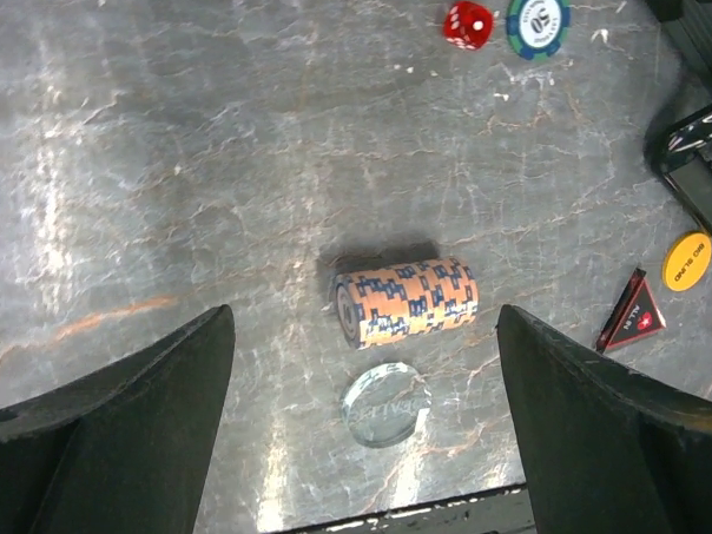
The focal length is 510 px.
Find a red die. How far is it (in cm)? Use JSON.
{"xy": [469, 18], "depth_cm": 24.2}
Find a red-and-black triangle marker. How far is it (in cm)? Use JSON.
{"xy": [637, 321], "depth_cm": 38.1}
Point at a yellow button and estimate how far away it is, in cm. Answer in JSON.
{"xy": [689, 257], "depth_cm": 38.6}
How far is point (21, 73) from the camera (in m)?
0.195
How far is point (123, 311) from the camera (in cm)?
24.2
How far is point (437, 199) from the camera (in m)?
0.287
